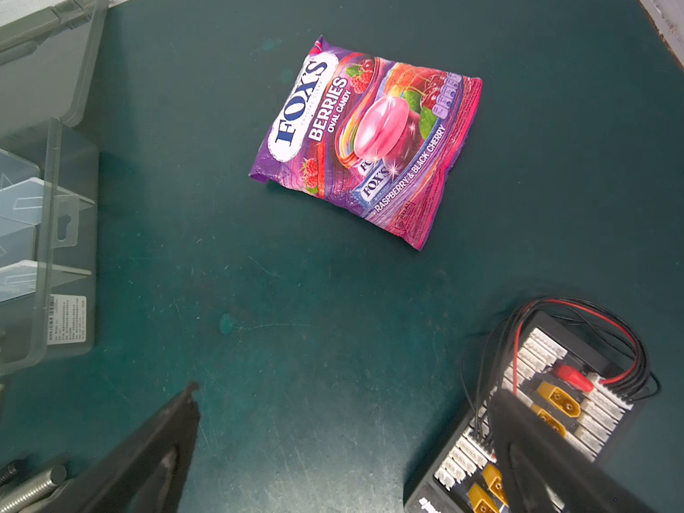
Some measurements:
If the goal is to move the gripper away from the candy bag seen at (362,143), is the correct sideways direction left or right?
left
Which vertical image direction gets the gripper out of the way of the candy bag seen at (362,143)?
down
